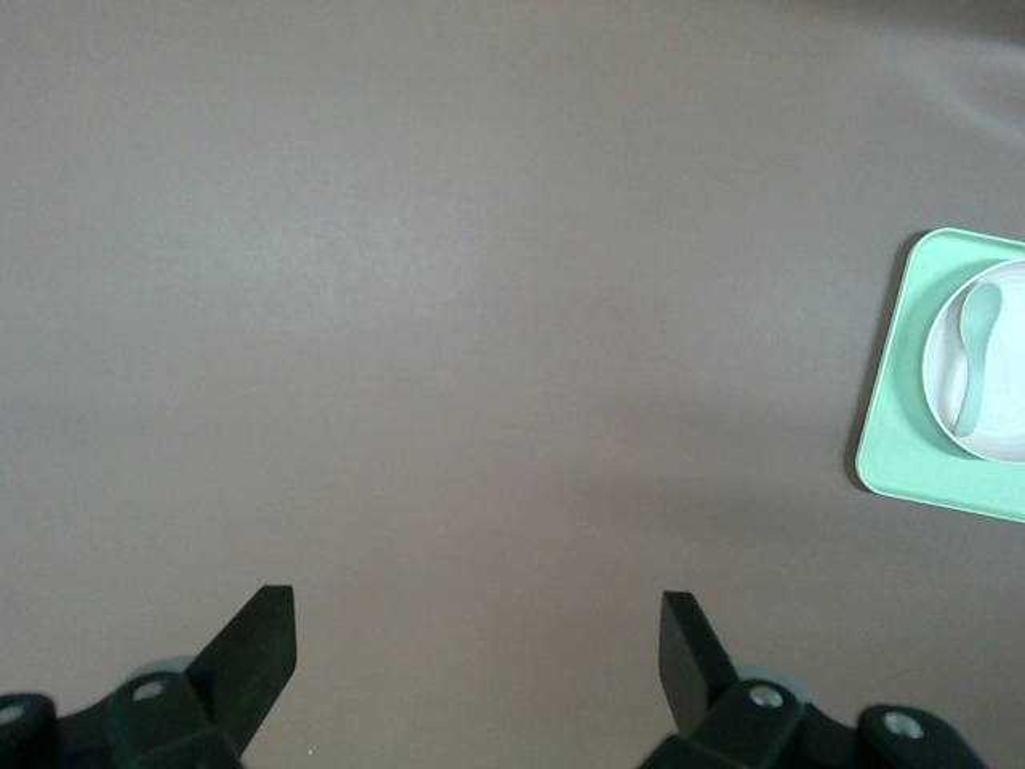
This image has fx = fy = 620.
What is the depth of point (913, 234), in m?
0.601
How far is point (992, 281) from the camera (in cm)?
59.2
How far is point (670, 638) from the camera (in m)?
0.140
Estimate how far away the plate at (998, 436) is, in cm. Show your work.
True size ≈ 17.5 cm
Opposite edges: (973, 276), (973, 455)
Size in the image = 455 − 276 = 179 px
Depth = focal length × true size ÷ size in the image = 620 × 17.5 ÷ 179 = 60.6 cm
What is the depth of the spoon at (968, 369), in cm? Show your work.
True size ≈ 14.8 cm
Opposite edges: (955, 434), (986, 283)
Size in the image = √((986 − 955)² + (434 − 283)²) = 154 px
Depth = focal length × true size ÷ size in the image = 620 × 14.8 ÷ 154 = 59.6 cm
